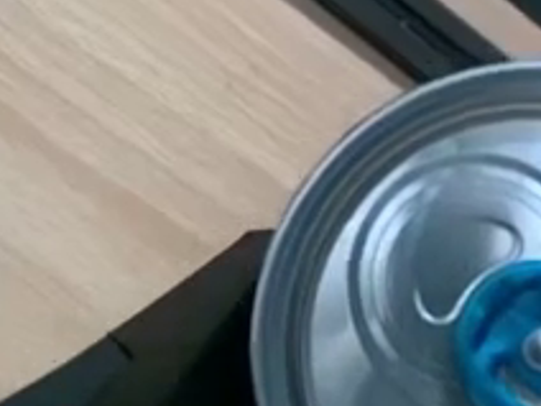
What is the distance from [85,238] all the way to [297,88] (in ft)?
0.201

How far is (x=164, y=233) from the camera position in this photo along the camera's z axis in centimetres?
20.6

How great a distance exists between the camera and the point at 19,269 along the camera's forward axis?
0.209 metres

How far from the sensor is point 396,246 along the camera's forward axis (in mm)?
80

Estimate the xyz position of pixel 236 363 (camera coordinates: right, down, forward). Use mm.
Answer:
(-3, 15, 80)

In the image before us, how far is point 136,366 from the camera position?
7.4 cm

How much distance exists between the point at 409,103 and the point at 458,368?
26mm

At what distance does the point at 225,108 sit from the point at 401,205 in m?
0.128

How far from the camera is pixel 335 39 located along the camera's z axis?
0.200 m

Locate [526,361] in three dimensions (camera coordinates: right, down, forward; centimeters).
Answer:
(2.4, 1.5, 7.7)

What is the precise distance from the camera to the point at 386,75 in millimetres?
200

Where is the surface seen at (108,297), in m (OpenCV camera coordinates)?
(-0.037, 0.022, 0.208)

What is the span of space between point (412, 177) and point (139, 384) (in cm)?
3.1

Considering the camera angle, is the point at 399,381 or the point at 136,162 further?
the point at 136,162

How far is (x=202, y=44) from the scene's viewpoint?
203 mm

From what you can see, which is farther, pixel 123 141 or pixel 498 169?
pixel 123 141

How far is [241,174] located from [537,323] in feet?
0.433

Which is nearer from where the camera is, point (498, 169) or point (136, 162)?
point (498, 169)

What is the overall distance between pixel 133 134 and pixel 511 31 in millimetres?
108

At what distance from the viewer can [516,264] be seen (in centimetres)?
7.7

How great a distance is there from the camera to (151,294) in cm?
20.7
